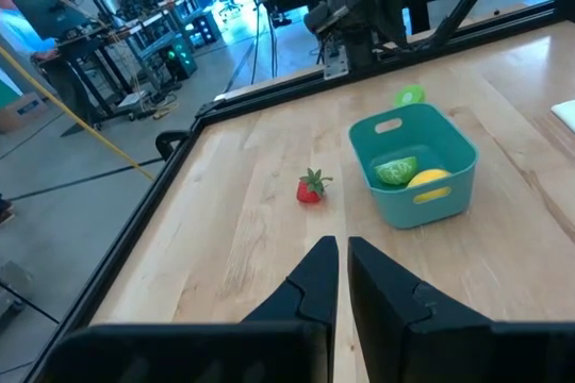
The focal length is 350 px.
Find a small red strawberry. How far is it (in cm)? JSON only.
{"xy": [311, 185], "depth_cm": 40.9}
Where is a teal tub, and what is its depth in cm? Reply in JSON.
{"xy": [427, 137], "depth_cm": 41.5}
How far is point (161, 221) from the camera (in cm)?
50.4
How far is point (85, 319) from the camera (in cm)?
38.3
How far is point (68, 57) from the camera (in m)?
3.395
